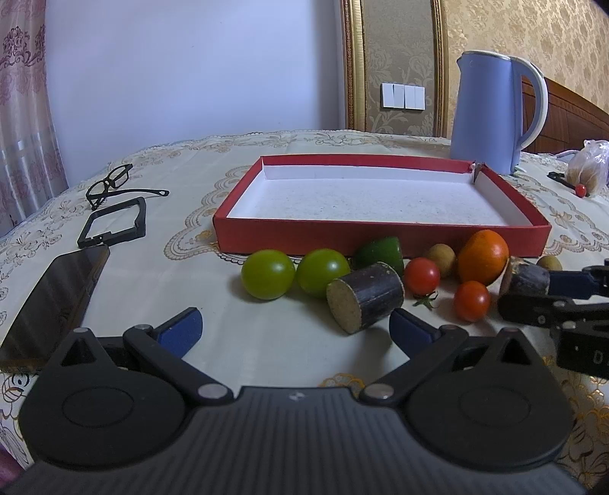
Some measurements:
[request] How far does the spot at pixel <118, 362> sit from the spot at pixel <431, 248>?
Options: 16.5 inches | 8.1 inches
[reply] 8.1 inches
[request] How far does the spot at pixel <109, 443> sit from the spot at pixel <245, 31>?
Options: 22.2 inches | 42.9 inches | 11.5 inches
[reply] 42.9 inches
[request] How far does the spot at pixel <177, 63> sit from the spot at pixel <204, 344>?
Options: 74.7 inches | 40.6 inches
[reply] 40.6 inches
